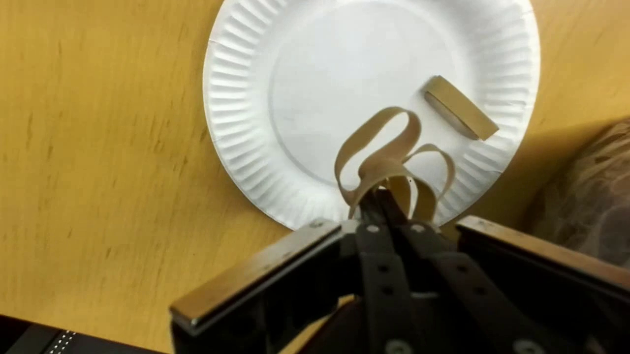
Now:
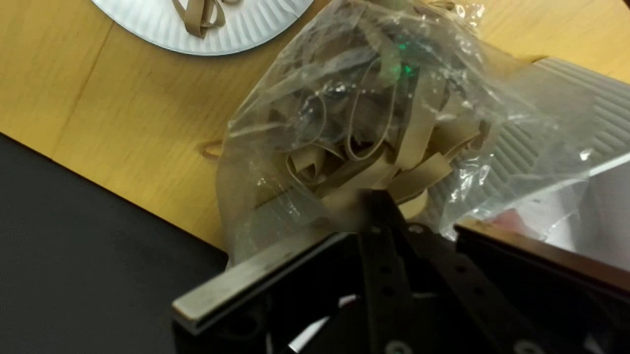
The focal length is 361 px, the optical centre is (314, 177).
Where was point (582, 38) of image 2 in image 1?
out of view
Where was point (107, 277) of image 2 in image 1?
out of view
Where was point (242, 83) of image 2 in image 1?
hidden
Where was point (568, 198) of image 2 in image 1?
out of view
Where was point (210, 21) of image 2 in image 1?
hidden
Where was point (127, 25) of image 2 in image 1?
hidden
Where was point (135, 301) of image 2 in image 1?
out of view
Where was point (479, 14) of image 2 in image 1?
out of view
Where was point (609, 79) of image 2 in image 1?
out of view
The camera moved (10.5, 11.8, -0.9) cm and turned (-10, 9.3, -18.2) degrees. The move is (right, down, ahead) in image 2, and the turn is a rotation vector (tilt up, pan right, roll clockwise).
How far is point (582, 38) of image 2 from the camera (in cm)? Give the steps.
Match in image 1: out of view, so can't triangulate
Depth by eye ≈ 30.9 cm
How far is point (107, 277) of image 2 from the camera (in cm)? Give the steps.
Match in image 1: out of view, so can't triangulate
Depth by eye ≈ 39.5 cm
